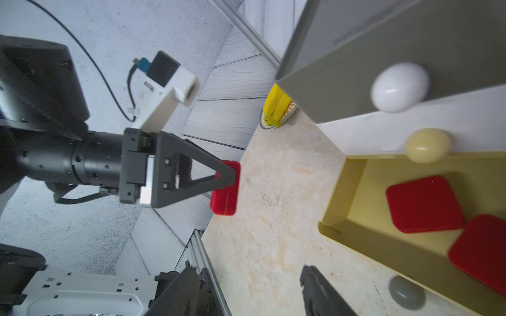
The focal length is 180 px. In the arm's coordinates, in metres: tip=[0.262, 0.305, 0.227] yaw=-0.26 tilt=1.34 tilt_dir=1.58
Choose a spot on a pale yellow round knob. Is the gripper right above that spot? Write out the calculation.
Pale yellow round knob: at (427, 146)
Where the gripper would land: (398, 310)
Error right in the image ≈ 0.101 m
Error up in the image ≈ 0.082 m
Image right, in the arm's axes = (cos(yaw), sin(yaw)) = (cos(-0.26), sin(-0.26)) = (0.966, -0.257)
Image up, in the arm's axes = (-sin(yaw), cos(yaw)) = (0.257, 0.966)
Move = error right × image right + error up × image up = 0.101 × (0.966, -0.257) + 0.082 × (0.257, 0.966) = (0.119, 0.053) m
Goal = tip + move = (0.262, 0.305) + (0.119, 0.053) = (0.381, 0.358) m
Length of the move = √(0.119² + 0.053²) = 0.130 m
Lined up (within 0.02 m)? 0.130 ≥ 0.02, so no
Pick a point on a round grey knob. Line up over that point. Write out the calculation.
Round grey knob: at (408, 294)
Where the gripper would land: (398, 310)
Error right in the image ≈ 0.024 m
Error up in the image ≈ 0.007 m
Image right, in the arm's axes = (cos(yaw), sin(yaw)) = (cos(-0.26), sin(-0.26)) = (0.966, -0.257)
Image up, in the arm's axes = (-sin(yaw), cos(yaw)) = (0.257, 0.966)
Move = error right × image right + error up × image up = 0.024 × (0.966, -0.257) + 0.007 × (0.257, 0.966) = (0.025, 0.001) m
Goal = tip + move = (0.262, 0.305) + (0.025, 0.001) = (0.287, 0.306) m
Length of the move = √(0.025² + 0.001²) = 0.025 m
Already lined up (within 0.02 m)? 0.025 ≥ 0.02, so no
